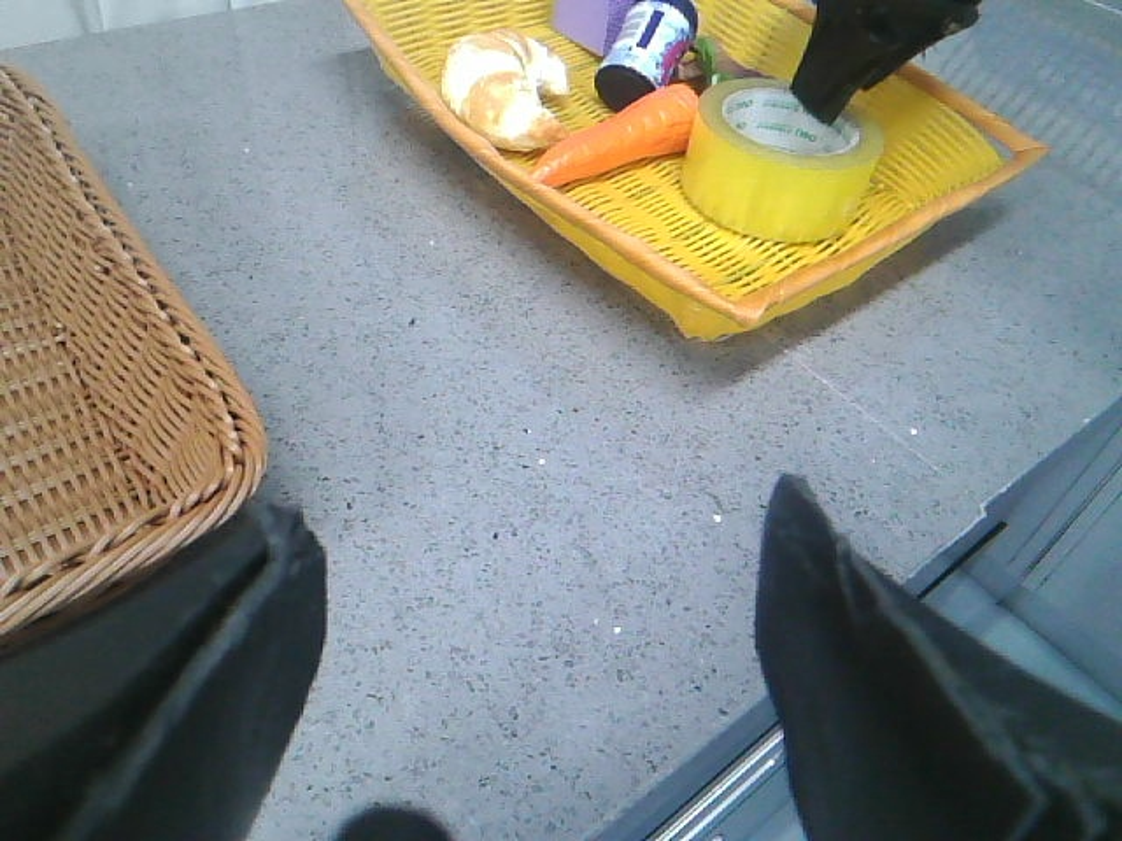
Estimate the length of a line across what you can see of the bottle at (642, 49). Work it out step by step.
True size ≈ 4.4 cm
Opposite edges: (618, 35), (675, 69)
Size in pixels = √((675 − 618)² + (69 − 35)²) = 66 px
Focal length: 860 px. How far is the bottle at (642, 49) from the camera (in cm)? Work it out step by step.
Depth = focal length × true size ÷ size in pixels = 860 × 4.4 ÷ 66 = 57.3 cm
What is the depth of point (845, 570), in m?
0.094
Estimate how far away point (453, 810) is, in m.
0.277
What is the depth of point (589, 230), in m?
0.418
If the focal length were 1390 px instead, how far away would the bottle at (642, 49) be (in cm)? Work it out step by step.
Depth = focal length × true size ÷ size in pixels = 1390 × 4.4 ÷ 66 = 92.7 cm
